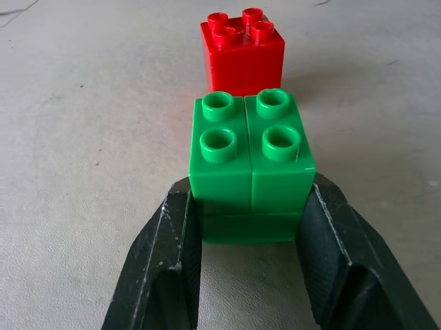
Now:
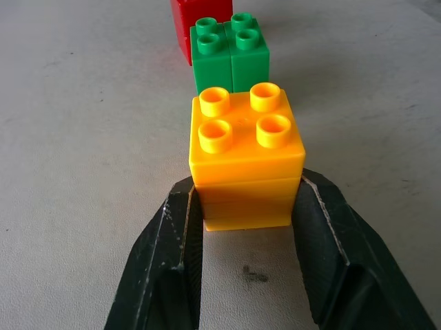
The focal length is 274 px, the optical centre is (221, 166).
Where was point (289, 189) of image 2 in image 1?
moved
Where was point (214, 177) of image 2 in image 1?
moved
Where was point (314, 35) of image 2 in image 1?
[398, 103]
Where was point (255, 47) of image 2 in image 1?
moved
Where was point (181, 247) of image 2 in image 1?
on the gripper
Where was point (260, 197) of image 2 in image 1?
moved
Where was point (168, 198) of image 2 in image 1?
on the gripper
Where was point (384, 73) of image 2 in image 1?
out of view
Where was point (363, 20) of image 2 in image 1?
out of view
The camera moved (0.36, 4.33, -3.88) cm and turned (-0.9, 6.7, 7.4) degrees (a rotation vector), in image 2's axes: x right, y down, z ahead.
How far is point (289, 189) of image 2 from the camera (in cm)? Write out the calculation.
Same point in image 1: it moved, so can't triangulate
Estimated depth ~ 8.4 cm
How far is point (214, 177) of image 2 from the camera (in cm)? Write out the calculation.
Same point in image 1: it moved, so can't triangulate
Estimated depth ~ 7.9 cm
